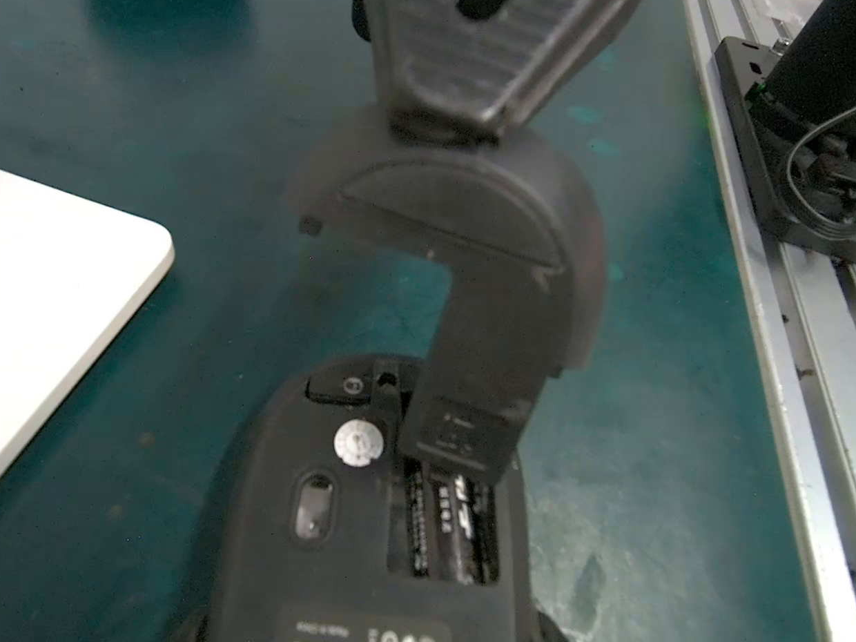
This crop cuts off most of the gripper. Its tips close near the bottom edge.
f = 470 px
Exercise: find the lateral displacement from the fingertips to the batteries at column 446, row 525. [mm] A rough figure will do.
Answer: right by 14
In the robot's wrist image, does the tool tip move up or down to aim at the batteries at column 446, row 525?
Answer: up
